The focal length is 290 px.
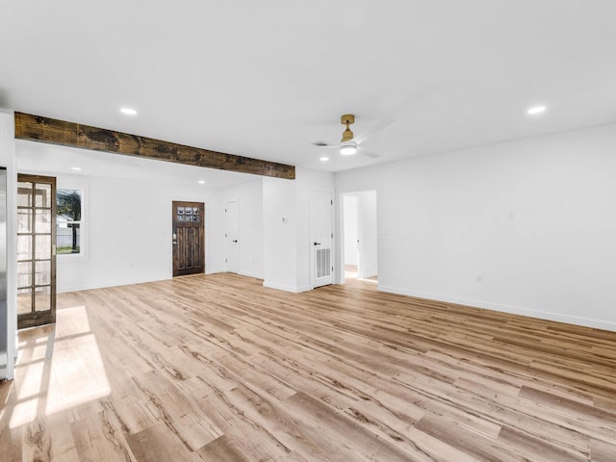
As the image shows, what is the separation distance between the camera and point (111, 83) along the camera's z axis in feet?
8.27

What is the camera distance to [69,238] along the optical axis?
6496mm

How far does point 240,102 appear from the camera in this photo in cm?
295

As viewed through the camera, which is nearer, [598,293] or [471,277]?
[598,293]

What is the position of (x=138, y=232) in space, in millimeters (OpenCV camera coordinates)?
(-4291, 36, 7363)

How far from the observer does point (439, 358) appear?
2990 millimetres

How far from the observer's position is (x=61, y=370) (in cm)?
287

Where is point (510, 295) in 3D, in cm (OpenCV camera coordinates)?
(313, 100, 451)

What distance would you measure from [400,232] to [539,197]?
222 centimetres

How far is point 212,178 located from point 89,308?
3.71m

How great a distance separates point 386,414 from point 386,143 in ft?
11.8

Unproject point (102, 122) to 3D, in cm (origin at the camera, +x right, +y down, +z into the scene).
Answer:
(-241, -127, 342)

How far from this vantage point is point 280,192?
6391 millimetres

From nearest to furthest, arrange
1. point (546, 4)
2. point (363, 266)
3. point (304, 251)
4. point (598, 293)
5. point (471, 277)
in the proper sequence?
point (546, 4) → point (598, 293) → point (471, 277) → point (304, 251) → point (363, 266)

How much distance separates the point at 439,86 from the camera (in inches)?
104

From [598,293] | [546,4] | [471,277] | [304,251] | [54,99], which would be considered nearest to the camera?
[546,4]

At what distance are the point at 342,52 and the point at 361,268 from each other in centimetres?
605

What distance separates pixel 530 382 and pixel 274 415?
7.25 ft

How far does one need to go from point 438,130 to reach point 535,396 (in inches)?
121

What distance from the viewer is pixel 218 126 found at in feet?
11.9

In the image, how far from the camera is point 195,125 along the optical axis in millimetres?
3576

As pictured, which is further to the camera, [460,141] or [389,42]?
[460,141]
